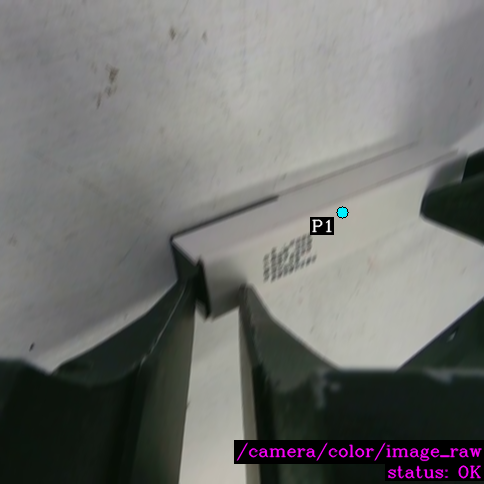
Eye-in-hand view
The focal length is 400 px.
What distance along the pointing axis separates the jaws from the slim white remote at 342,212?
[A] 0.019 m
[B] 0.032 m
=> B
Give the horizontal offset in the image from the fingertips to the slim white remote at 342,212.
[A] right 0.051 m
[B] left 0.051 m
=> A
